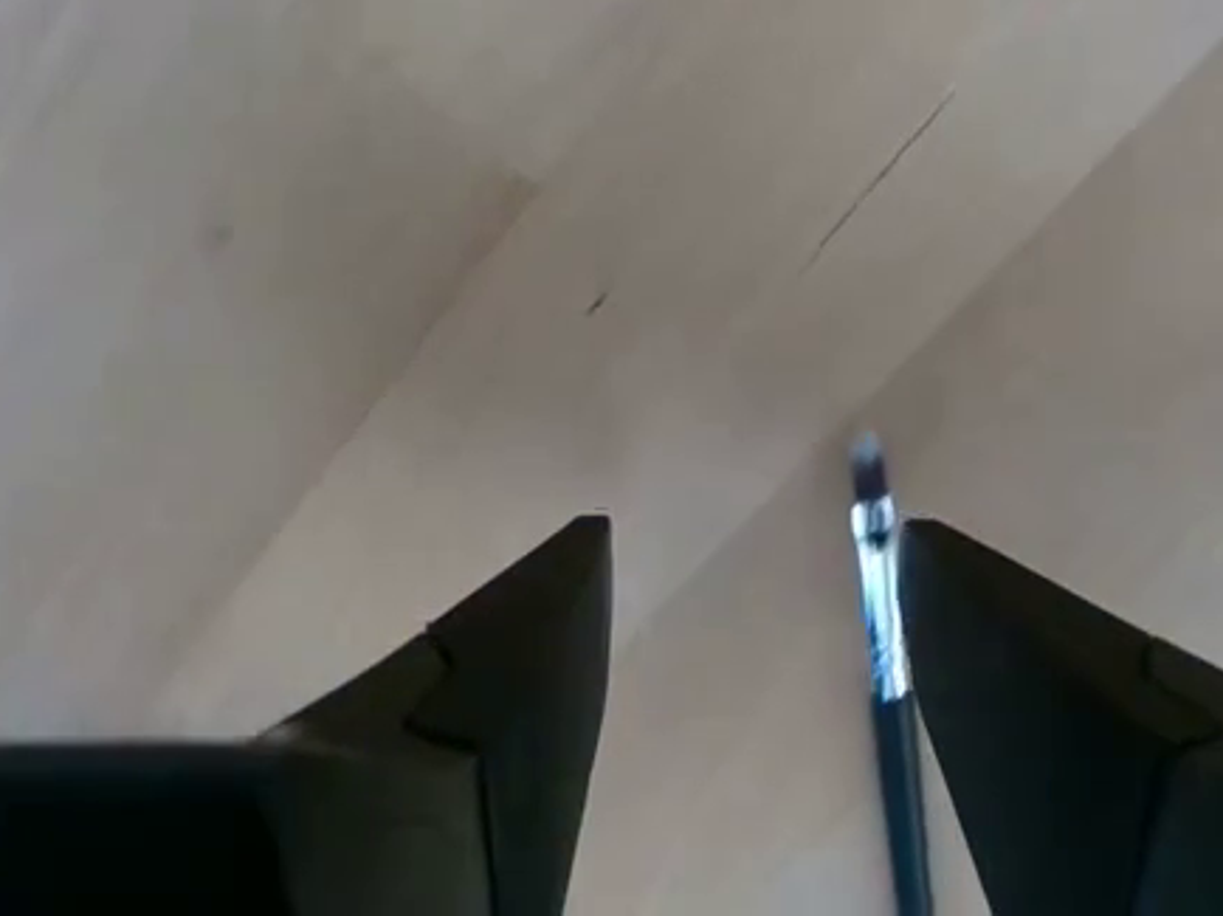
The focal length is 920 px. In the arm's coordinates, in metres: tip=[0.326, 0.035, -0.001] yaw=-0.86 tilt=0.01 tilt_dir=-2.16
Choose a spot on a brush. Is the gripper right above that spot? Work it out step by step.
Brush: at (877, 604)
Where the gripper would land: (759, 506)
Error right in the picture ≈ 0.017 m
Error up in the picture ≈ -0.015 m
Picture right, in the arm's axes = (cos(yaw), sin(yaw)) = (cos(-0.86), sin(-0.86)) = (0.652, -0.758)
Picture up, in the arm's axes = (-sin(yaw), cos(yaw)) = (0.758, 0.652)
Move = error right * picture right + error up * picture up = 0.017 * (0.652, -0.758) + (-0.015) * (0.758, 0.652) = (0.000, -0.023) m
New position = tip + move = (0.326, 0.035) + (0.000, -0.023) = (0.326, 0.012) m
Length of the move = sqrt(0.000^2 + (-0.023)^2) = 0.023 m
Lined up (within 0.02 m)? 0.023 >= 0.02, so no
